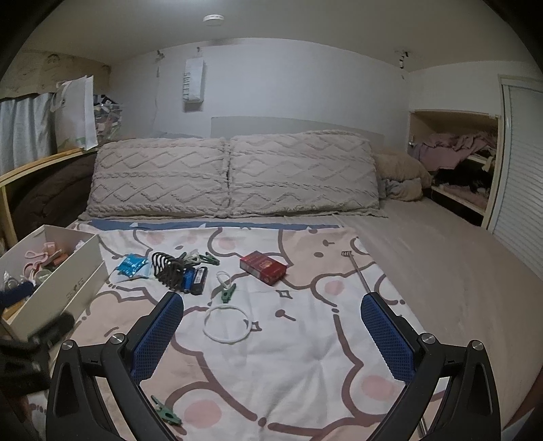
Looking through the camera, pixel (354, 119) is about 117.1 centimetres away.
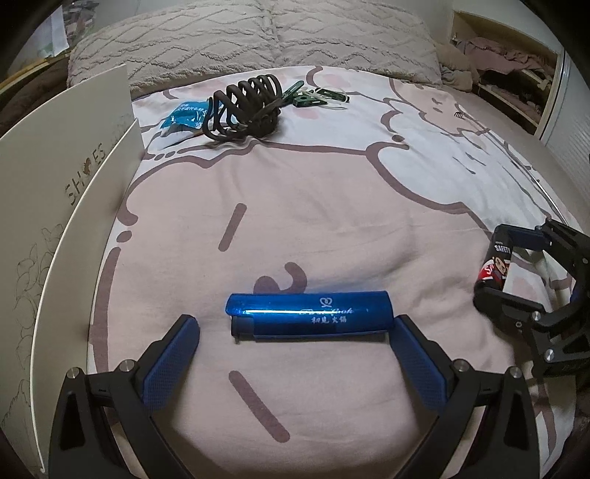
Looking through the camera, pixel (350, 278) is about 11.5 centimetres away.
